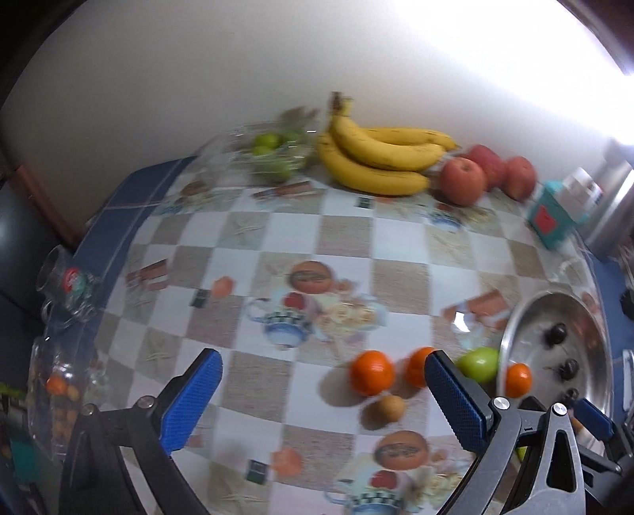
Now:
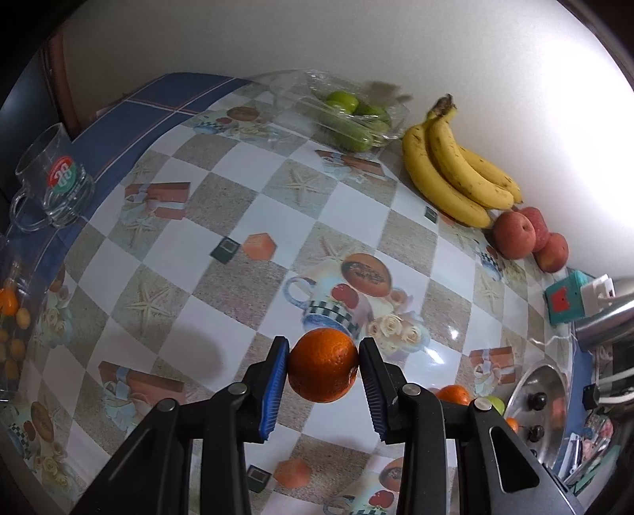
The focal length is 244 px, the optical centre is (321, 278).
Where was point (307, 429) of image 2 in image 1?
[288, 420]
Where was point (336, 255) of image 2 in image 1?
[280, 272]
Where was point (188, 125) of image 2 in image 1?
[155, 214]
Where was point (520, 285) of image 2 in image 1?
[491, 226]
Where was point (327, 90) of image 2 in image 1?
[250, 138]
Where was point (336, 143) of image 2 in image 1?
[268, 181]
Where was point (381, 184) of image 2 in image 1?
[311, 197]
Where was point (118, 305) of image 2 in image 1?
[138, 360]
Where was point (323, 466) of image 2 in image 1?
[311, 452]
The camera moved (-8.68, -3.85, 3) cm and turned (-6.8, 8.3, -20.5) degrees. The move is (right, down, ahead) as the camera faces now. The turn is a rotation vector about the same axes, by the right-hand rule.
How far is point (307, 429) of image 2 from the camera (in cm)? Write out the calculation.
In image 1: (288, 420)
Lens distortion: too large to triangulate
Depth ≈ 16.8 cm
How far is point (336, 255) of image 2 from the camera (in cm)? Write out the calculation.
In image 1: (280, 272)
Lens distortion: small
With the camera's turn undone = (280, 272) rotated by (6.8, -8.3, 20.5) degrees = (253, 221)
Parallax in x = 253 − 336 = -83 px
Pixels from centre = 253 − 321 = -68 px
Depth = (focal length × move right − pixels from centre × move ahead) ÷ parallax = (244 × (-8.68) − (-68) × 3) ÷ (-83) = (-2117.92 − (-204)) ÷ (-83) = -1913.92 ÷ (-83) = 23.1 cm
